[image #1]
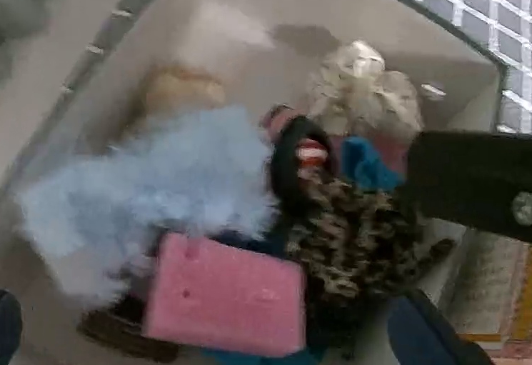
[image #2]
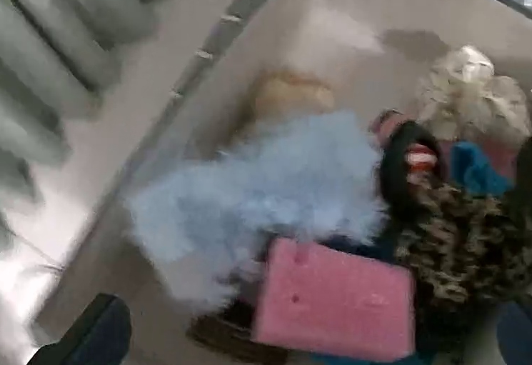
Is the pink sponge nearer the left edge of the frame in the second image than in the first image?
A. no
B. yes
A
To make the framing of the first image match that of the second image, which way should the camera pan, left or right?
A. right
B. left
B
